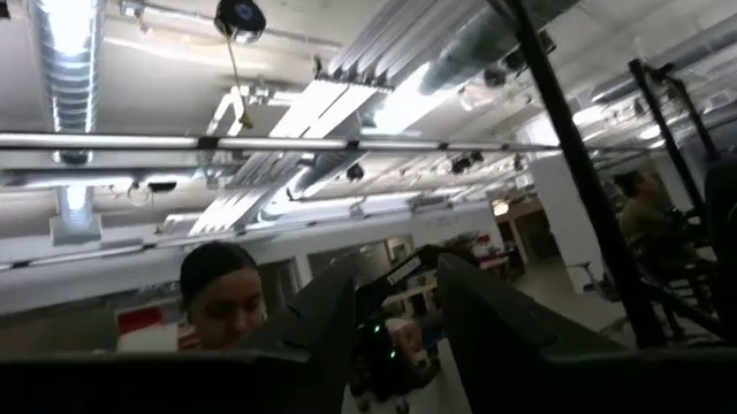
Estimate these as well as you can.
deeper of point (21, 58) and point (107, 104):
Point (107, 104).
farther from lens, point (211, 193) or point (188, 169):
Point (211, 193).
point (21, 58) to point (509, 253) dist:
5.22 metres.
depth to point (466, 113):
4.34 metres.
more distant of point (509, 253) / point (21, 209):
Point (509, 253).
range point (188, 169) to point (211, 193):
1.00 metres.
